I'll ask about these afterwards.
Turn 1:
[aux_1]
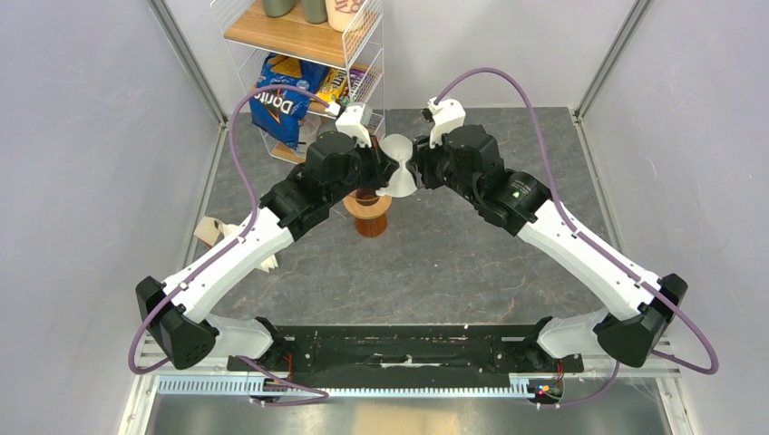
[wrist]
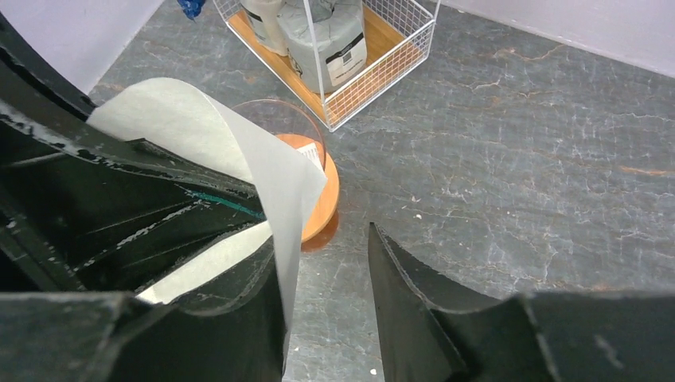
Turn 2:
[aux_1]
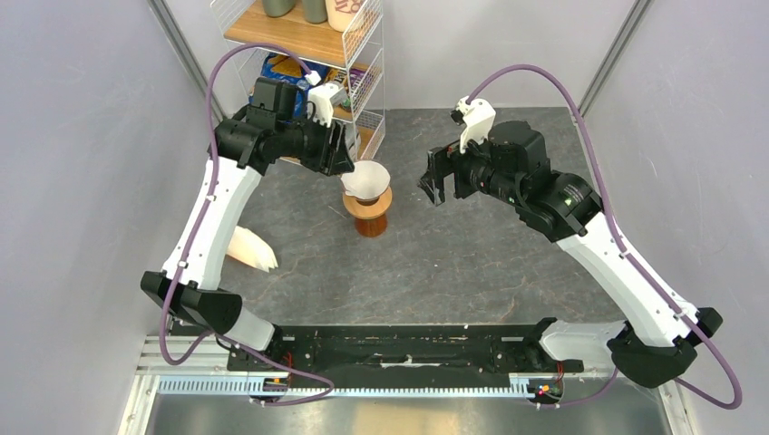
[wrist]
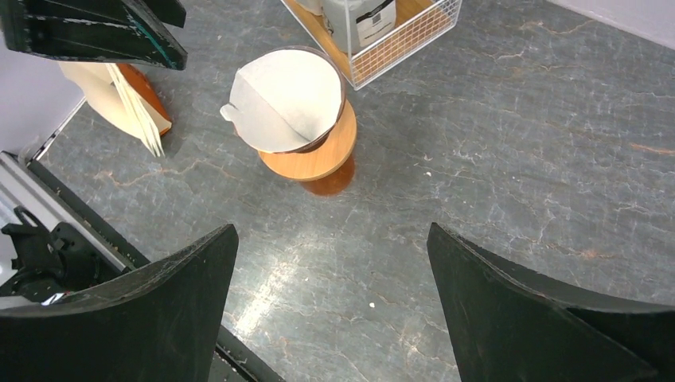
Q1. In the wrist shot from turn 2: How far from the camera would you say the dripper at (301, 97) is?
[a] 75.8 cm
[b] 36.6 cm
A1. [b]

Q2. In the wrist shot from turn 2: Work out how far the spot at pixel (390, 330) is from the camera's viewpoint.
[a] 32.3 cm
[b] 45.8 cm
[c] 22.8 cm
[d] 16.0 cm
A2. [b]

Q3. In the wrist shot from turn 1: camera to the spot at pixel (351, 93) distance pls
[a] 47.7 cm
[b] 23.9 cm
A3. [a]

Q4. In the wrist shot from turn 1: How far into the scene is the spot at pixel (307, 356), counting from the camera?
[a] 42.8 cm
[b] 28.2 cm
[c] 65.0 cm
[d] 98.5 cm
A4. [a]

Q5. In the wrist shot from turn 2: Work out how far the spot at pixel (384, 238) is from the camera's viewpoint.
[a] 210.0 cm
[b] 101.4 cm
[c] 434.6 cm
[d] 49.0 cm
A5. [d]

